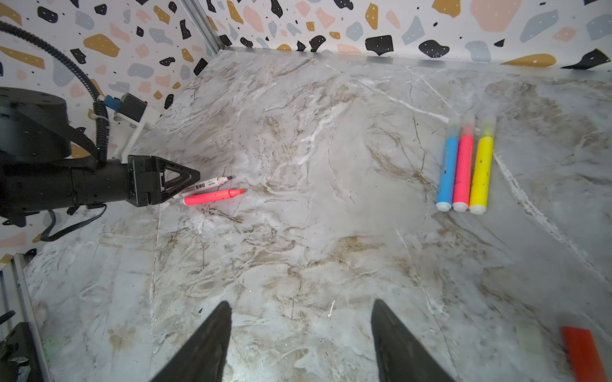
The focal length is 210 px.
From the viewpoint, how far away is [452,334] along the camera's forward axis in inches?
8.12

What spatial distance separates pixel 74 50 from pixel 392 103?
686 mm

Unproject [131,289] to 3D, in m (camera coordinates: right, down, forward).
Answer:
(-0.279, 0.155, 0.352)

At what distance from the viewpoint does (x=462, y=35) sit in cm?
35.1

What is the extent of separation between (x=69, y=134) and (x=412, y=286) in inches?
16.55

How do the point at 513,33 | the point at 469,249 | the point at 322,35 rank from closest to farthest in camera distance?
the point at 469,249, the point at 513,33, the point at 322,35

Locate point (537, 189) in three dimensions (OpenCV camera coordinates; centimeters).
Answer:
(26.3, 0.1, 23.8)

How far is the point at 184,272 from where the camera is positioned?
13.17 inches

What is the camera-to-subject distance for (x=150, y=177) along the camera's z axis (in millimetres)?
308

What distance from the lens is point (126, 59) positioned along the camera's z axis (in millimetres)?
550

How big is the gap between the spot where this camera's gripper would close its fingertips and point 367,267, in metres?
0.184

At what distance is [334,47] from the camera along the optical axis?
49.2 centimetres

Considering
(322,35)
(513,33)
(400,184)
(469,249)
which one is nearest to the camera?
(469,249)

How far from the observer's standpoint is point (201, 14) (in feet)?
2.057

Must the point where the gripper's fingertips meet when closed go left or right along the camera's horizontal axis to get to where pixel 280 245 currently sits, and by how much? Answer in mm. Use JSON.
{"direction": "left", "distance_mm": 28}

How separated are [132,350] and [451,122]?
1.773 ft

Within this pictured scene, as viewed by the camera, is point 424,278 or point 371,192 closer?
point 424,278

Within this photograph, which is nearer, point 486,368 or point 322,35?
point 486,368

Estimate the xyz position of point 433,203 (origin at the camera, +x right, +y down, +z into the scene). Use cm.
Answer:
(16.4, 1.7, 26.6)

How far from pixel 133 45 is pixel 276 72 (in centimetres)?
38.5

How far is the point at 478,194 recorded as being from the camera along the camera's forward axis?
24.2 cm

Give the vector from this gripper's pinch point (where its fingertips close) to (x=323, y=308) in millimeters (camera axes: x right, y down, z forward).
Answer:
(26, 81, 157)

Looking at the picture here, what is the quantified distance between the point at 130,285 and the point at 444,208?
48.2 cm

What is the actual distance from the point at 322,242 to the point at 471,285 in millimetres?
162

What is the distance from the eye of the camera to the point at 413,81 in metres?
0.365

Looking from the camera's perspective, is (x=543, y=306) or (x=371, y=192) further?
(x=371, y=192)

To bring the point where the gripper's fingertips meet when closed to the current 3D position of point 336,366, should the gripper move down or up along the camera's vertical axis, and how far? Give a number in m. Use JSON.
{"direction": "down", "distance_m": 0.123}
